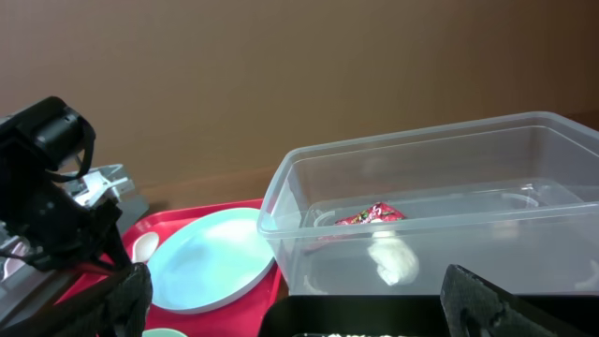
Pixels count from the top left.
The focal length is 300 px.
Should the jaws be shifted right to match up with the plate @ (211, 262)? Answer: No.
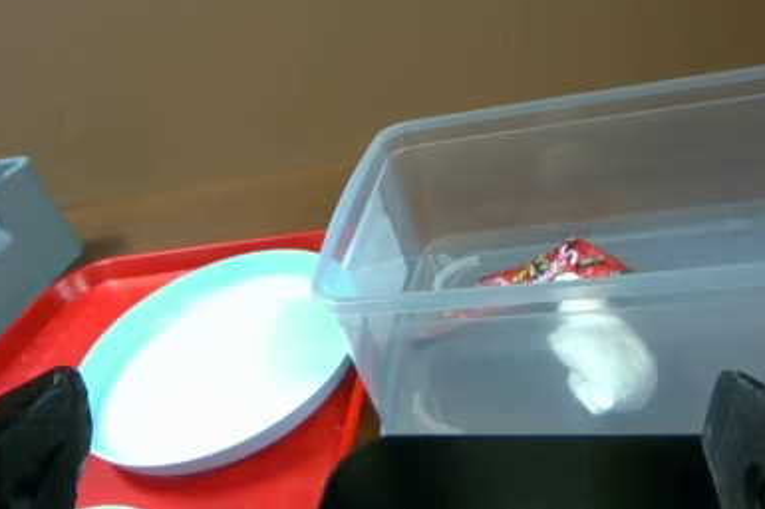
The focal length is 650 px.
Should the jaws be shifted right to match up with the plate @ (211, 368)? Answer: No.
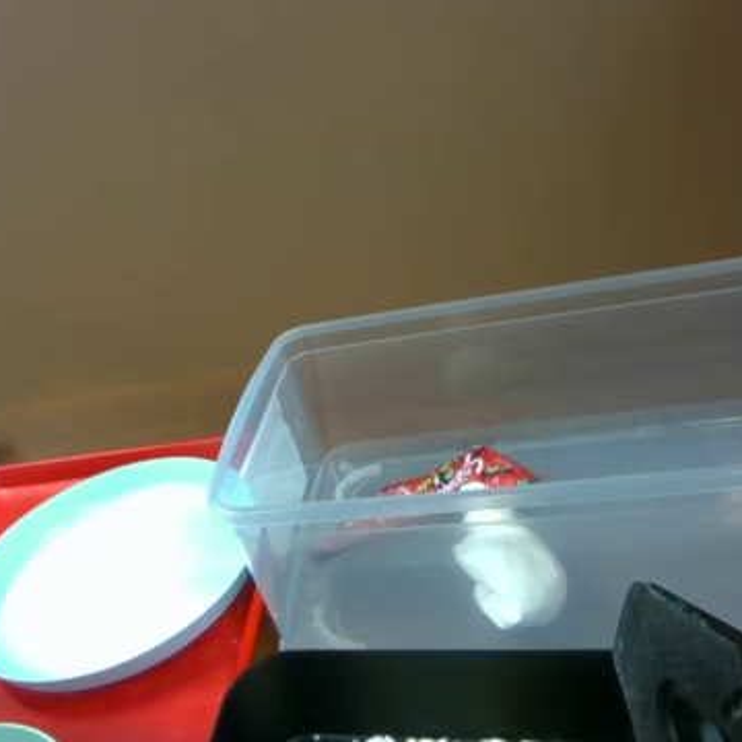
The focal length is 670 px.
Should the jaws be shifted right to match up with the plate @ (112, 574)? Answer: No.
